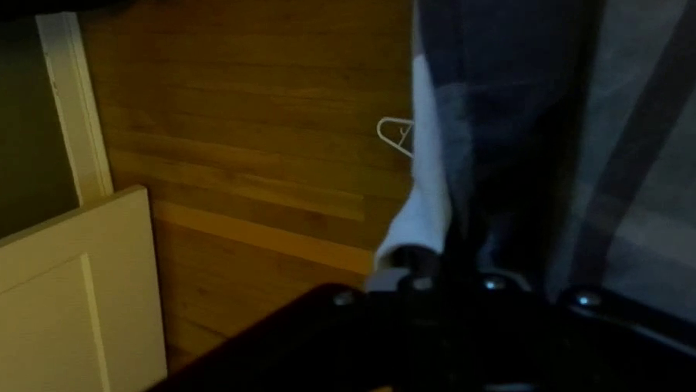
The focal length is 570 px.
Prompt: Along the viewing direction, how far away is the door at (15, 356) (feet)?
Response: 4.6 feet

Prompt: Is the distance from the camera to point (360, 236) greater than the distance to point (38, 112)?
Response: No

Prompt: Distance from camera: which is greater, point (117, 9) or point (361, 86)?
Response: Point (117, 9)

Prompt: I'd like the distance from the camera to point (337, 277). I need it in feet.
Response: 4.5 feet

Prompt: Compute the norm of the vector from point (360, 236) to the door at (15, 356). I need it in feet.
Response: 3.1 feet

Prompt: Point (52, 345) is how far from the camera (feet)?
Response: 4.9 feet

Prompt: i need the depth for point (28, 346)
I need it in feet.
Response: 4.7 feet

